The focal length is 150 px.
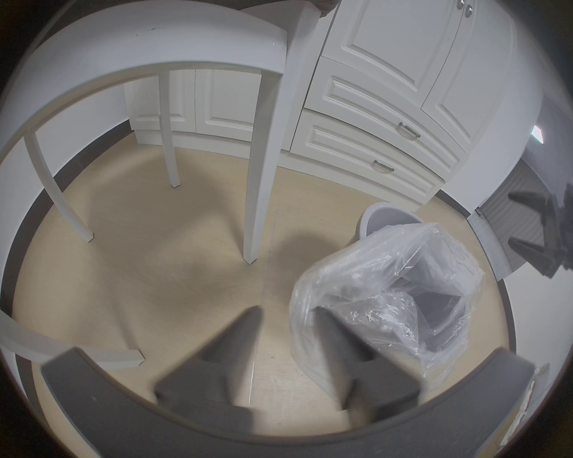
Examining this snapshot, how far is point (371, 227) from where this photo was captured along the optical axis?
23.1 cm

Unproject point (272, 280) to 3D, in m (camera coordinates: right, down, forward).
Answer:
(-0.031, 0.118, 0.346)

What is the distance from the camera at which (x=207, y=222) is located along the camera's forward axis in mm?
395

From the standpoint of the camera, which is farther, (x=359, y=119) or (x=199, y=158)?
(x=199, y=158)

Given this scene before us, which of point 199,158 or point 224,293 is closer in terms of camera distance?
point 224,293

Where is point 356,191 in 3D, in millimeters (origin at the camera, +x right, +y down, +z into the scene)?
(342, -187, 697)

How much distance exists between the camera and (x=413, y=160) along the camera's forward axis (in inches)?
20.17

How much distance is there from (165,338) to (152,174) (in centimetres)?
55.5

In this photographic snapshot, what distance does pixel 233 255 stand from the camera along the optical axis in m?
0.36

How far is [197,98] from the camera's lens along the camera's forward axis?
0.41 m

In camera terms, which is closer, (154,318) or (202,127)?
(154,318)

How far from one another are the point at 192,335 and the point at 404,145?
877 millimetres

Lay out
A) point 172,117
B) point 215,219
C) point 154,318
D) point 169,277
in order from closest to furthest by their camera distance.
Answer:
point 154,318 → point 169,277 → point 215,219 → point 172,117

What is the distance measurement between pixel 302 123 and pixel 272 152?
1.490 ft

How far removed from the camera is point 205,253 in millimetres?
343

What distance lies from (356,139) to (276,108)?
53.5 cm

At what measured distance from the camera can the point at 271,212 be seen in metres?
0.48

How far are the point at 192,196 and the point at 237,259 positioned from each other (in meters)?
0.27

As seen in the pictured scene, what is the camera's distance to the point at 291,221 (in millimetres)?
472

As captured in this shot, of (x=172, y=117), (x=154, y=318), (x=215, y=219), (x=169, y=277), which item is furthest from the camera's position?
(x=172, y=117)

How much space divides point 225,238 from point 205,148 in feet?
1.57

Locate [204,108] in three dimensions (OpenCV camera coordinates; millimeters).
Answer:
(-307, -457, 445)

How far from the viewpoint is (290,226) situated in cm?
46.1
